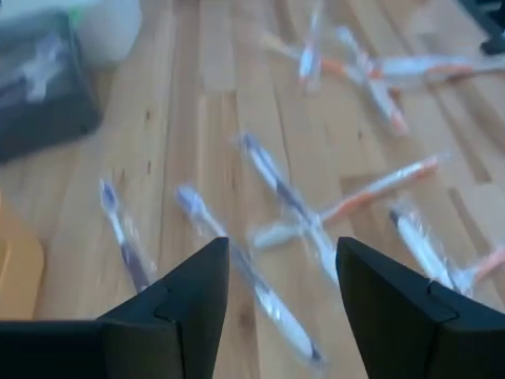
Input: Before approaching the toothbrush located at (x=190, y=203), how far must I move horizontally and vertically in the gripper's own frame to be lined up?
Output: 0.070 m to the left and 0.057 m down
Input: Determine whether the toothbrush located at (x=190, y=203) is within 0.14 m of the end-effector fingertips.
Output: No
